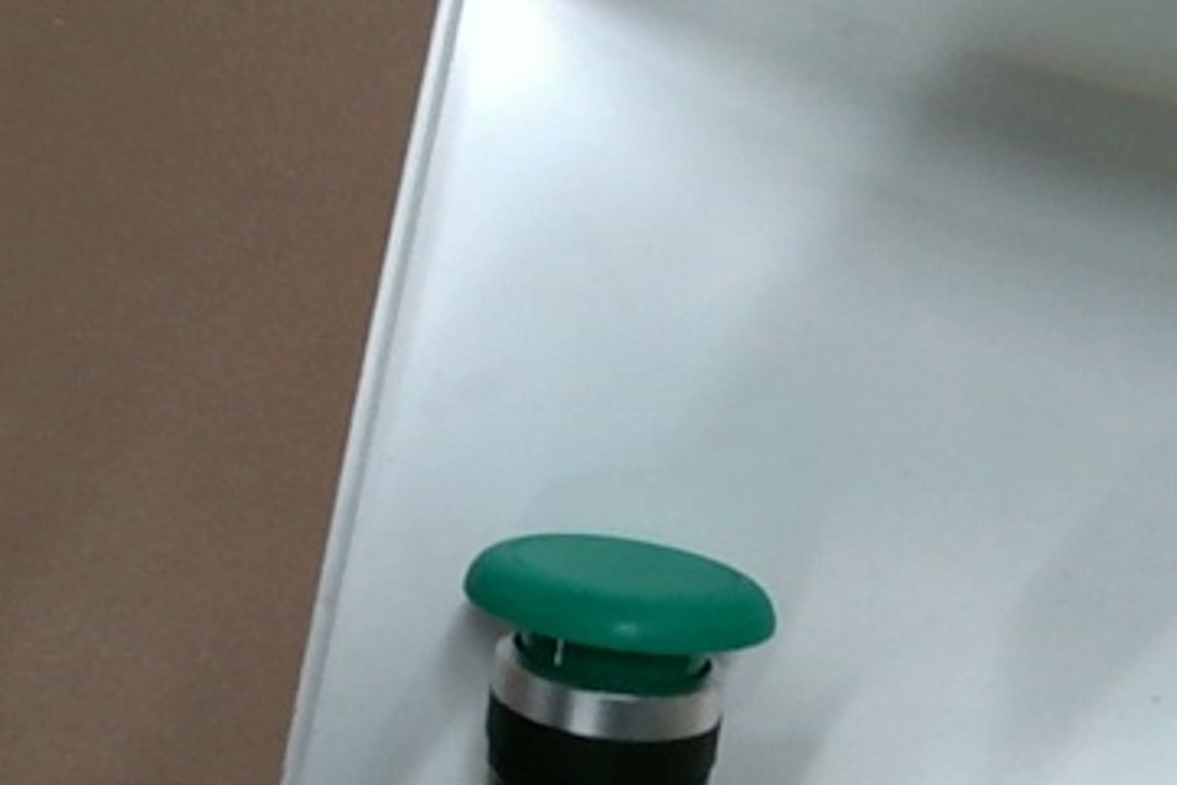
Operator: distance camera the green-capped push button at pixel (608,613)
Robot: Approximately 0.186 m
